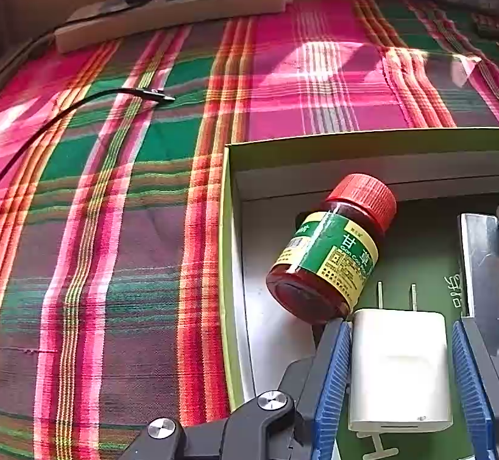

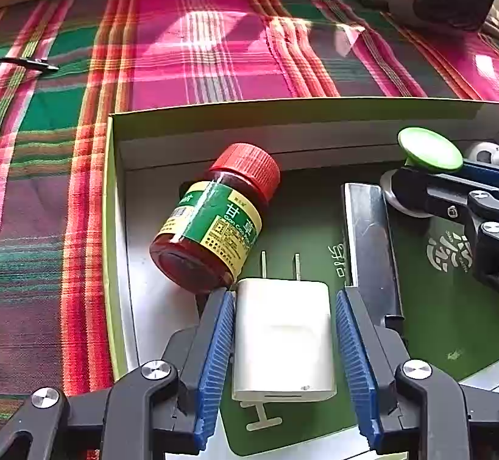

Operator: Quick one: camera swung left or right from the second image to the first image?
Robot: Left.
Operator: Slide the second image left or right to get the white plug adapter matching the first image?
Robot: Right.
